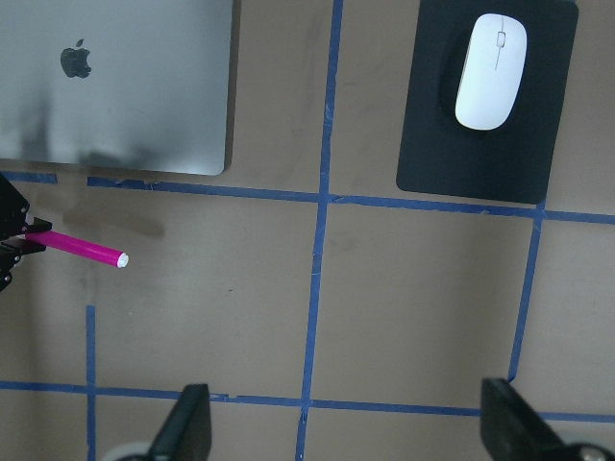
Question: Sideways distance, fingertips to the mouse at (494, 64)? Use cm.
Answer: right: 16.9 cm

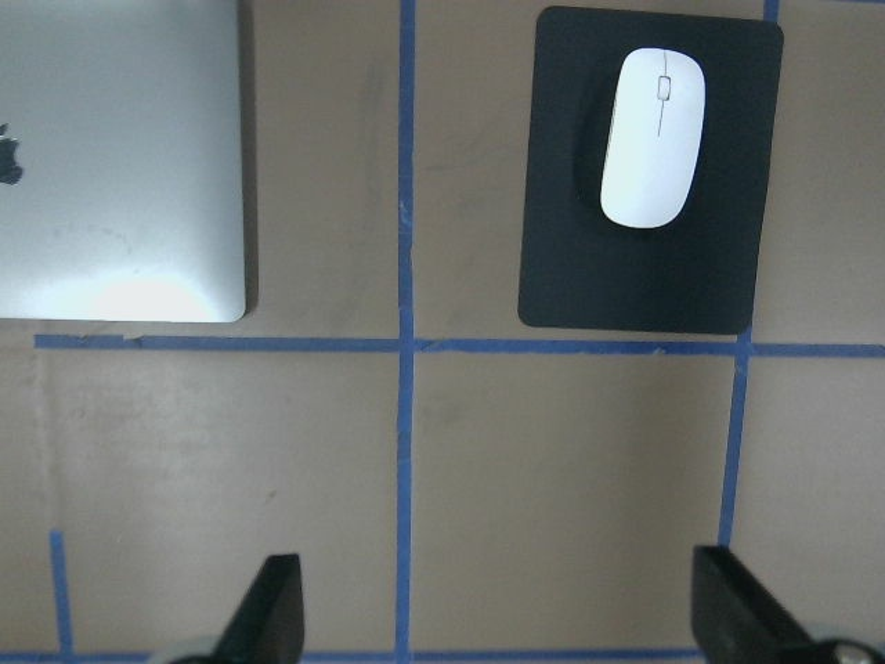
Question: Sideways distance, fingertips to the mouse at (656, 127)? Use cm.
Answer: right: 11.9 cm

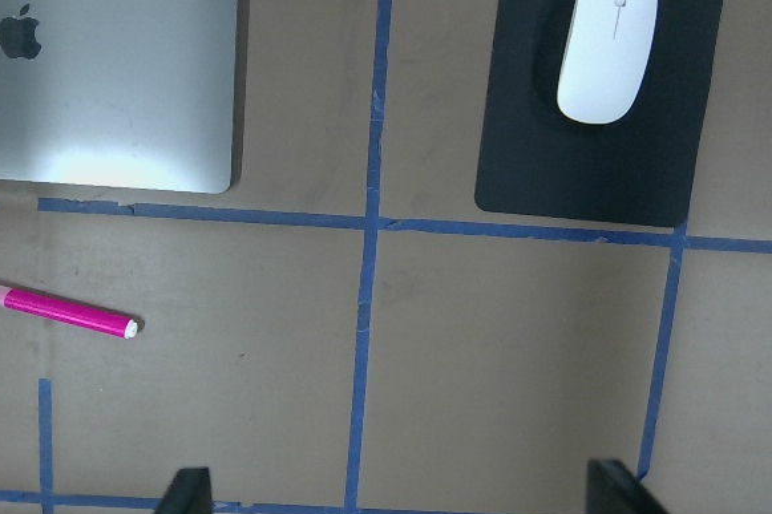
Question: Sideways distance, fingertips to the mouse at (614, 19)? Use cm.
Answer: right: 17.0 cm

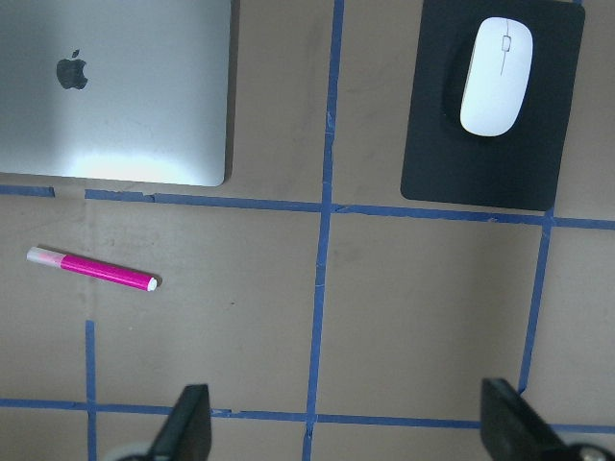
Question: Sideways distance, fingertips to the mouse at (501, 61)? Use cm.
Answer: right: 17.0 cm

